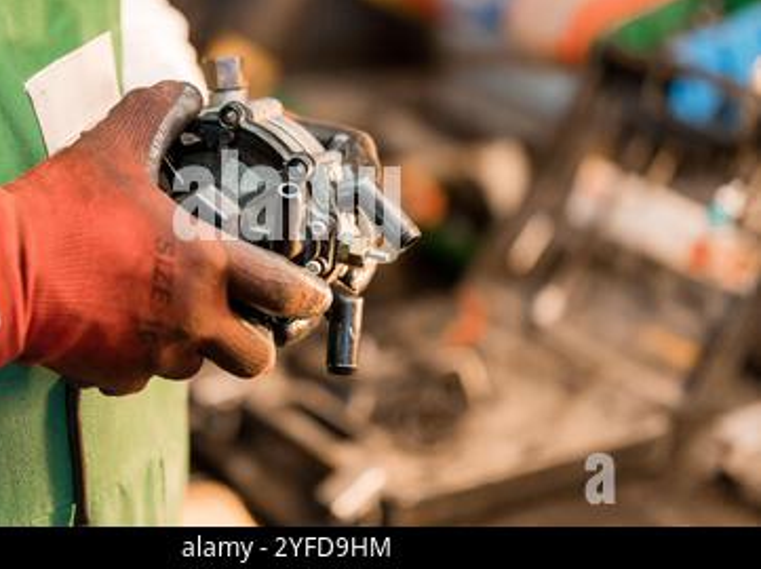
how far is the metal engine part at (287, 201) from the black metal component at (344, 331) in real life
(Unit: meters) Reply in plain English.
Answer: 0.083 metres
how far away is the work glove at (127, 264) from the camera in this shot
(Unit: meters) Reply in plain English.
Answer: Around 1.050 metres.
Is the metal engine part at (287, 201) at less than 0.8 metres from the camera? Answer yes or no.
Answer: No
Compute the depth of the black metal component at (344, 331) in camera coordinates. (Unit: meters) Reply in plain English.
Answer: The camera is 1.111 metres from the black metal component at (344, 331).
